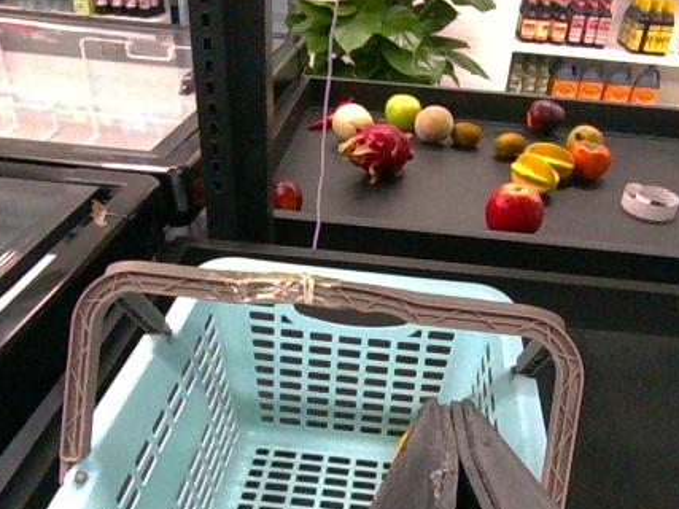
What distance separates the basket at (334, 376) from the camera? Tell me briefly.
The basket at (334, 376) has a depth from the camera of 62.9 cm.

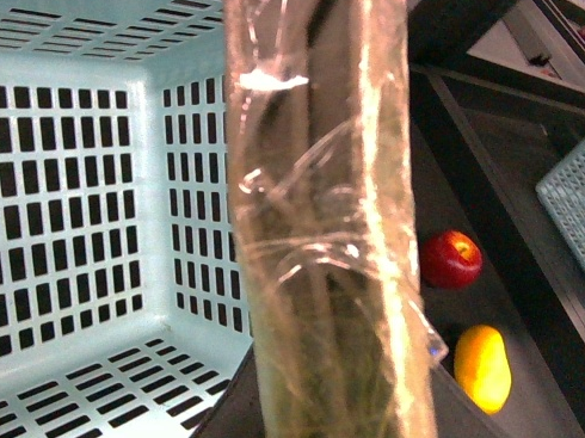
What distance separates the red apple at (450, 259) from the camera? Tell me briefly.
The red apple at (450, 259) has a depth from the camera of 67.1 cm.

